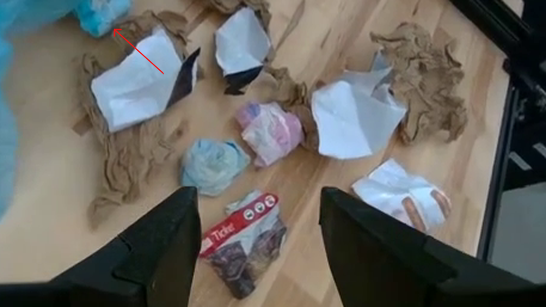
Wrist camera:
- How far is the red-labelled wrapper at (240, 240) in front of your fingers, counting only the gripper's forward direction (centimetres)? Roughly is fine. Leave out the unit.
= 15
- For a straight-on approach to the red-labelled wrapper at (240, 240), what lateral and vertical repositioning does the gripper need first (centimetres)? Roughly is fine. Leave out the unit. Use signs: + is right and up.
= (+0, -11)
